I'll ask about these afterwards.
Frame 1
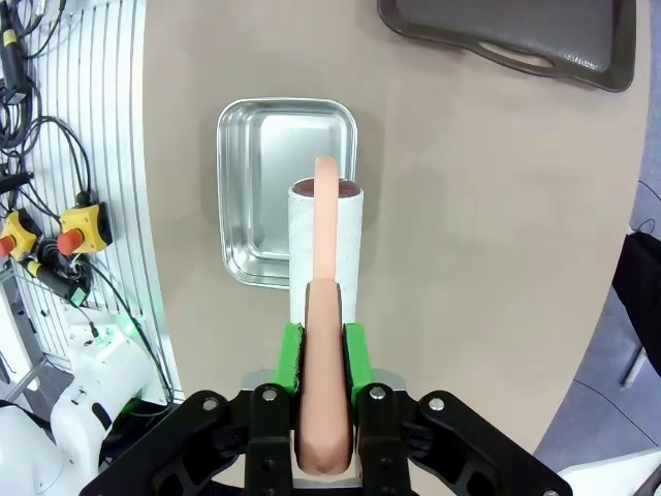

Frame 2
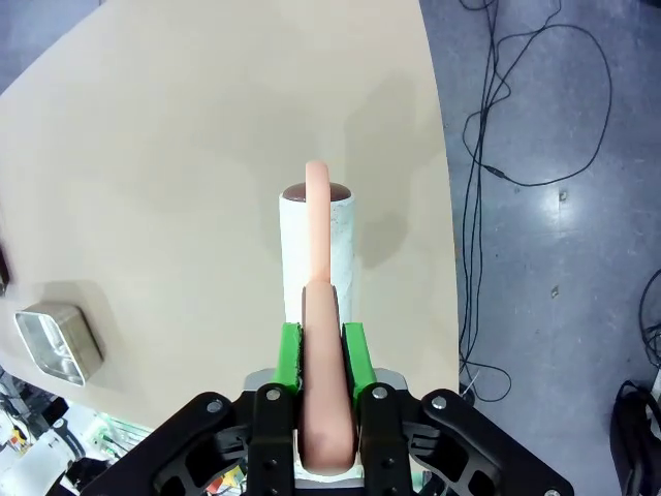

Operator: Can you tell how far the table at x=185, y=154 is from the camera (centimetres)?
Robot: 33.2
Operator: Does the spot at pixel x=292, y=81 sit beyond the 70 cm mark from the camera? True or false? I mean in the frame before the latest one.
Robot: false
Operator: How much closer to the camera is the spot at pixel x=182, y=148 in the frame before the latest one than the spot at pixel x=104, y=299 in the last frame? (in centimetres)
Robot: 6.1
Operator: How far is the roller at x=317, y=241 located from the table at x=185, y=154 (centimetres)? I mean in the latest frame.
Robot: 22.3
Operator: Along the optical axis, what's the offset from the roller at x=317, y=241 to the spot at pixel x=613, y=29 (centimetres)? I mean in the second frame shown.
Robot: 59.3
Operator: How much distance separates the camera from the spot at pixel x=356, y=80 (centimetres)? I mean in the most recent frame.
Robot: 27.0
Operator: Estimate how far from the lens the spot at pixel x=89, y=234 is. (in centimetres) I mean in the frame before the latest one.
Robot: 54.0
